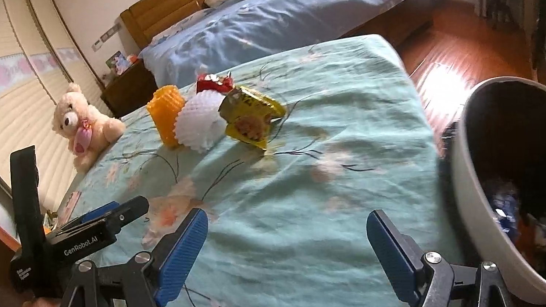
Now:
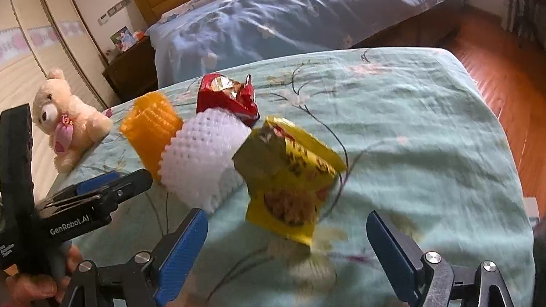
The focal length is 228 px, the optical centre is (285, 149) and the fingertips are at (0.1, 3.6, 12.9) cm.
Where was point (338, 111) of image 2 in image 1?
[287, 85]
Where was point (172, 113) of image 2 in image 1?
[180, 97]
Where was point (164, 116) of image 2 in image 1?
[175, 98]
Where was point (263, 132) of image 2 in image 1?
[233, 92]
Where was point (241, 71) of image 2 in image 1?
[226, 73]
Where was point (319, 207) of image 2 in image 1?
[267, 129]
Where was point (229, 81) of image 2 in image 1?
[217, 77]
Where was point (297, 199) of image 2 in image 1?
[253, 123]
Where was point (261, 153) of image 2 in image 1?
[232, 100]
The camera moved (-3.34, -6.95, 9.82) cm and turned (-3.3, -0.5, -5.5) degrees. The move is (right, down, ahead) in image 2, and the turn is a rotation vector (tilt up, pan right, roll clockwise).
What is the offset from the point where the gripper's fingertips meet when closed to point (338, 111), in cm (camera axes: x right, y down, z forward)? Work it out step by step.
In image 1: (287, 85)
Lens distortion: small
Corrected for the turn = (287, 85) rotated by (3.3, 0.5, 5.5) degrees = (296, 71)
Parallax in x = 296 − 338 = -42 px
Pixels from centre = 296 − 285 = 11 px
Depth = (focal length × move right − pixels from centre × move ahead) ÷ parallax = (228 × (-3.34) − 11 × 9.82) ÷ (-42) = (-761.52 − 108.02) ÷ (-42) = -869.54 ÷ (-42) = 20.7 cm
Right of the camera ≈ 5.0 cm
Down from the camera ≈ -3.6 cm
From the fingertips = (right, down, depth) − fingertips = (5.0, -3.6, 20.7) − (0.1, 3.6, 12.9) = (4.9, -7.2, 7.8) cm
Would the fingertips close on that exact spot? no
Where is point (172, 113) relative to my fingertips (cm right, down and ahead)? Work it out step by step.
In image 1: (180, 97)
Lens distortion: too large to triangulate
Depth ≈ 18.0 cm
Right of the camera ≈ -9.9 cm
Down from the camera ≈ -3.2 cm
From the fingertips = (right, down, depth) − fingertips = (-9.9, -3.2, 18.0) − (0.1, 3.6, 12.9) = (-10.0, -6.8, 5.1) cm
Would the fingertips close on that exact spot? no
